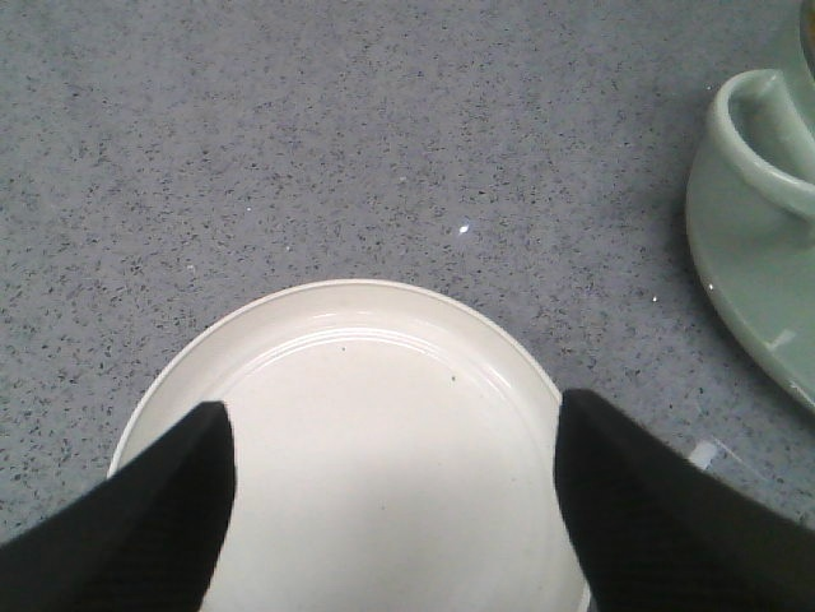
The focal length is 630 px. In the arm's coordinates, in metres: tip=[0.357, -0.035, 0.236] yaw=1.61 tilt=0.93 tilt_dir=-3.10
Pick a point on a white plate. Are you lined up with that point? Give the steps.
White plate: pixel (395, 421)
Where the gripper would land if lowered vertically: (382, 566)
Offset right in the image ≈ 0.005 m
Offset up in the image ≈ 0.061 m
Image right, in the arm's axes = (cos(yaw), sin(yaw)) = (cos(1.61), sin(1.61)) = (-0.039, 0.999)
Image up, in the arm's axes = (-sin(yaw), cos(yaw)) = (-0.999, -0.039)
Move = offset right × image right + offset up × image up = 0.005 × (-0.039, 0.999) + 0.061 × (-0.999, -0.039) = (-0.061, 0.003) m
Target = tip + move = (0.357, -0.035) + (-0.061, 0.003) = (0.296, -0.032) m
Distance to move = √((-0.061)² + 0.003²) = 0.061 m
Lined up (within 0.02 m)? 0.061 ≥ 0.02, so no
